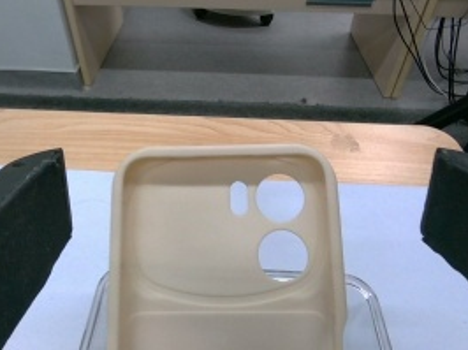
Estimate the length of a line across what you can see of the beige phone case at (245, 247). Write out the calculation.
Actual size ≈ 8.1 cm
Opposite edges: (111, 247), (342, 247)
Apparent size = 342 - 111 = 231 px
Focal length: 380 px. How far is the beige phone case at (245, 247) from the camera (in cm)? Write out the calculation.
Depth = focal length · actual size / apparent size = 380 · 8.1 / 231 = 13.3 cm
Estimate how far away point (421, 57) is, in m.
1.421
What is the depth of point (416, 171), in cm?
30.5
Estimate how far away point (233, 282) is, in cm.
13.8
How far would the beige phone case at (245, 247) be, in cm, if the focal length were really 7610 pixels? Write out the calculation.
Depth = focal length · actual size / apparent size = 7610 · 8.1 / 231 = 266.8 cm
